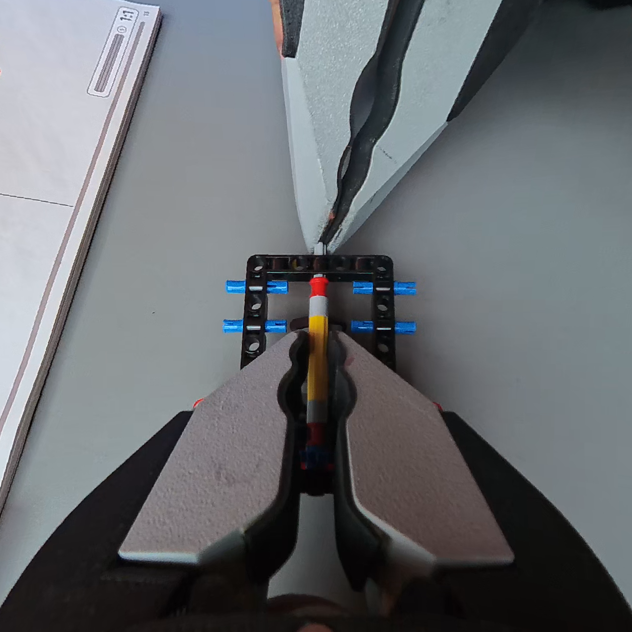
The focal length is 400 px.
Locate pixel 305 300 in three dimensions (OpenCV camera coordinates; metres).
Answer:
(-0.005, -0.004, 0.182)

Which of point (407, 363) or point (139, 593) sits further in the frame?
point (407, 363)

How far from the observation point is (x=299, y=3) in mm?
126

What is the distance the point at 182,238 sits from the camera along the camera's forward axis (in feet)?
0.633

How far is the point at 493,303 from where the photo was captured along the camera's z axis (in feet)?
0.642

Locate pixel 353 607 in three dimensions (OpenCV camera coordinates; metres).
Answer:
(0.014, 0.110, 0.135)

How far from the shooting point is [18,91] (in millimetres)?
213

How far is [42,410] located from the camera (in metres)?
0.155

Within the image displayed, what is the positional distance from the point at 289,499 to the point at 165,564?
0.075 feet

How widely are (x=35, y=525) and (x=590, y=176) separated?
1.024ft

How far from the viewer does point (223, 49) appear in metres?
0.245

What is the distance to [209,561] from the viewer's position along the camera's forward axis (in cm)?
5.9

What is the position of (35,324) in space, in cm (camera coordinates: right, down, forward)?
(-11.4, 0.6, 16.4)

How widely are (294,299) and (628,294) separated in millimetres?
170

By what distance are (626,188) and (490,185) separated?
8.0 centimetres

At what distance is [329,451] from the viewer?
0.130m

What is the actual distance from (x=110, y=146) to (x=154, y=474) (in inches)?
7.11

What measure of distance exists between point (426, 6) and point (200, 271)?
123 millimetres

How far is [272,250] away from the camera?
195 millimetres
